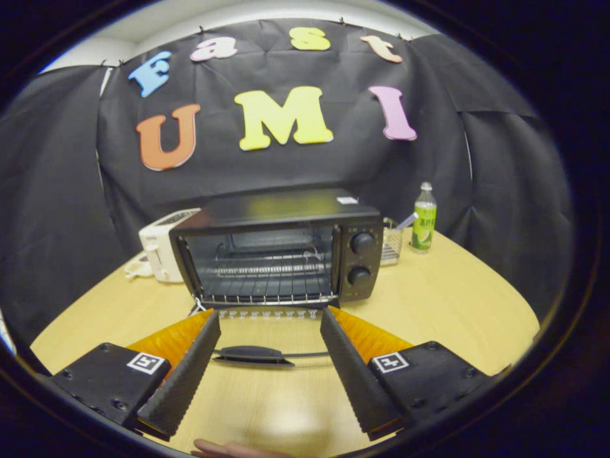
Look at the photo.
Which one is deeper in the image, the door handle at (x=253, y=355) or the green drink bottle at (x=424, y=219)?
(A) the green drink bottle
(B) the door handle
(A) the green drink bottle
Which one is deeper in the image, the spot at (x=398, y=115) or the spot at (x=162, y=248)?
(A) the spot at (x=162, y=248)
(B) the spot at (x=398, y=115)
(B) the spot at (x=398, y=115)
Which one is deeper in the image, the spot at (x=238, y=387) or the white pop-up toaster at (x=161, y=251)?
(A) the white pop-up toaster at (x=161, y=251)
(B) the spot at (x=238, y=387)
(A) the white pop-up toaster at (x=161, y=251)
